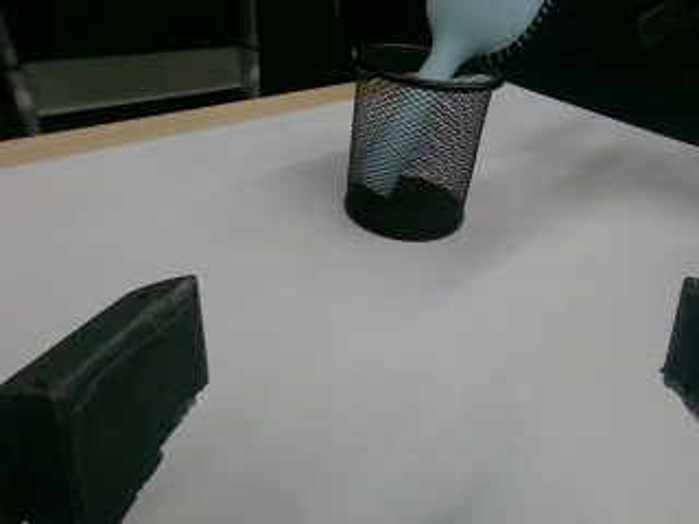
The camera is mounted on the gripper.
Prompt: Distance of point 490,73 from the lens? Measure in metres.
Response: 0.283 metres.

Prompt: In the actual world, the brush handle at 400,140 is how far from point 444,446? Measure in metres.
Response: 0.163 metres.

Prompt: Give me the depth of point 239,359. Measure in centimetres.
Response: 21.4 centimetres.

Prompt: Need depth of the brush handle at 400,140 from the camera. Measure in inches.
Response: 10.4 inches.

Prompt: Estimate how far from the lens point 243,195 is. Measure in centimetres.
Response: 32.9 centimetres.

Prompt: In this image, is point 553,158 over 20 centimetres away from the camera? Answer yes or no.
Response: Yes.

